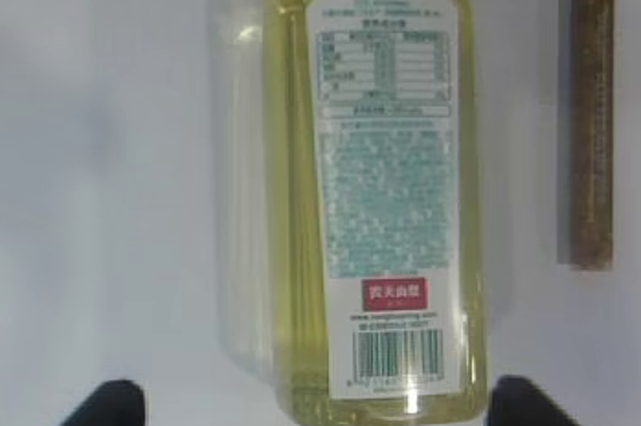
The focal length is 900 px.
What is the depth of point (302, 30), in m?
0.247
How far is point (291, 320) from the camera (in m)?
0.254
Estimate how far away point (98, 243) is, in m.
0.293
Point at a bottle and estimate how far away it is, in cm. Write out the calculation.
Position in the image: (375, 142)
Edges: (265, 113), (474, 105)
Apparent size = sqrt((474 - 265)^2 + (113 - 105)^2) = 209 px
Actual size ≈ 6.0 cm
Distance from the camera = focal length * actual size / apparent size = 900 * 6.0 / 209 = 25.8 cm
